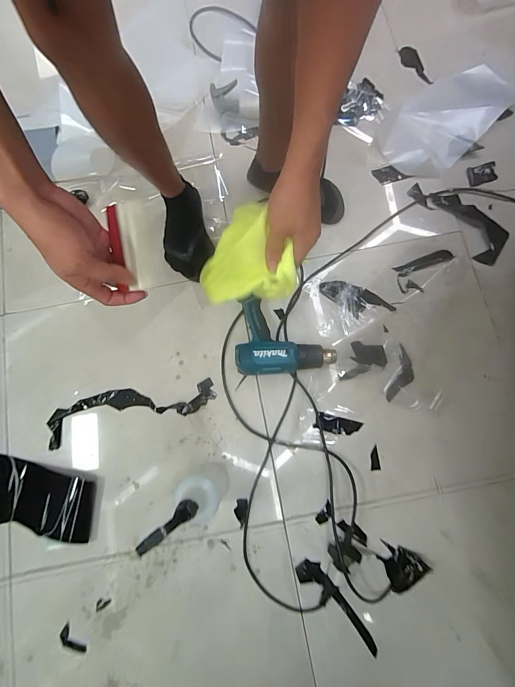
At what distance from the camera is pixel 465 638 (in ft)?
2.269

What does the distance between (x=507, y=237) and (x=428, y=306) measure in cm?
27.7

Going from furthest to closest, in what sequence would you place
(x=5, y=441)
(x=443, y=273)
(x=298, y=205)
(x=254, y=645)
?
(x=443, y=273) > (x=5, y=441) > (x=254, y=645) > (x=298, y=205)

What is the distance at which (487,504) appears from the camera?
73.5cm

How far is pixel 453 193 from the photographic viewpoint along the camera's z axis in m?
0.915

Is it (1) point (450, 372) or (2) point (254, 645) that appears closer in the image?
(2) point (254, 645)

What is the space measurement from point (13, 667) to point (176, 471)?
1.591 ft

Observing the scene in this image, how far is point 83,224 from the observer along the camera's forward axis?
356 millimetres

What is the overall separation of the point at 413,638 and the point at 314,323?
2.286 feet

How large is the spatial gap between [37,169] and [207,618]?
828 mm

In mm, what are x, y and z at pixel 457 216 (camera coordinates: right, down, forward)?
(532, -338, 892)

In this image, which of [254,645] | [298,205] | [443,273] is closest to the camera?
[298,205]

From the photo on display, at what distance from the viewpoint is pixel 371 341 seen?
0.818 meters

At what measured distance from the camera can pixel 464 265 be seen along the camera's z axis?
891mm

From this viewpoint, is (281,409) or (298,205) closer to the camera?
(298,205)

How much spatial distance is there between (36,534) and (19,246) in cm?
71.0

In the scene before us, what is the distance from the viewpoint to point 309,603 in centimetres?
70.4

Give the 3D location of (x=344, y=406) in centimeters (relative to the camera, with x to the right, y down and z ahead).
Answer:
(20.5, 14.9, 79.3)

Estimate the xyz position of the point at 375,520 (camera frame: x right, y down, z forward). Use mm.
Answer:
(259, 389, 737)

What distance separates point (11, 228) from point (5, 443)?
0.560 m

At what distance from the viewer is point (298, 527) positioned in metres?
0.735

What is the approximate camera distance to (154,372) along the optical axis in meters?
0.821

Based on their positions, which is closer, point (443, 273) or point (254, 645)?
point (254, 645)
